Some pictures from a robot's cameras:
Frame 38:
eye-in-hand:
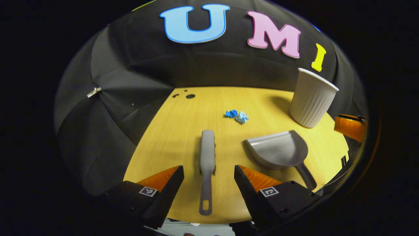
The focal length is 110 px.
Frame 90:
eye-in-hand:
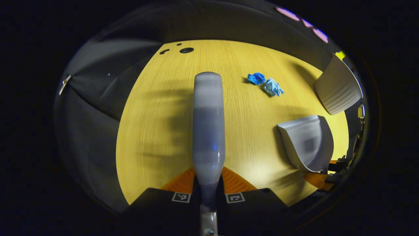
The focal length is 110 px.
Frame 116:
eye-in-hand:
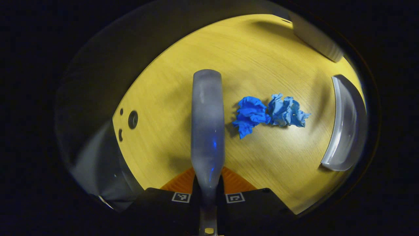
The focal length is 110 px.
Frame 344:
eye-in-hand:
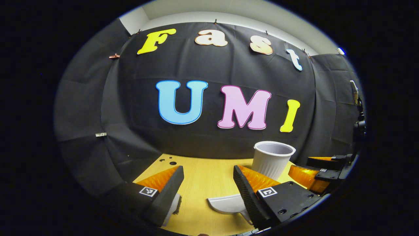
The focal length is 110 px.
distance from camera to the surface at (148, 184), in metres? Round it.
0.07 m
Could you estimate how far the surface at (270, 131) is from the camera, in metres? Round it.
0.64 m
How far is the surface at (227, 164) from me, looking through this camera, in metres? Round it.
0.71 m
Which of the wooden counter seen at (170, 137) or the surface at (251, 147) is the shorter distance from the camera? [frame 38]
The surface at (251, 147)
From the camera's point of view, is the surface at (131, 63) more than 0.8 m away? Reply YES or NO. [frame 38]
NO
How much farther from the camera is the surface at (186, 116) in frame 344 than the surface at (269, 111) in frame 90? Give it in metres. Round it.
0.38 m
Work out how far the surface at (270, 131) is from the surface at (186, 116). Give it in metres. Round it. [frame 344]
0.57 m
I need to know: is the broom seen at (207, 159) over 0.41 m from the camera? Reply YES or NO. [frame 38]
NO
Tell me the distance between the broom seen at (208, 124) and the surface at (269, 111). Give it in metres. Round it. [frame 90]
0.18 m
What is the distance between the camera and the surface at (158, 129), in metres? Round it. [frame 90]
0.20 m
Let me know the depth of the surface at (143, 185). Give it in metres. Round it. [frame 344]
0.06 m
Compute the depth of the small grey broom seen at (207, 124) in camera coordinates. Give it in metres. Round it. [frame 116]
0.11 m
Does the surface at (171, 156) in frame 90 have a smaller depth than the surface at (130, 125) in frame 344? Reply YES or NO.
YES
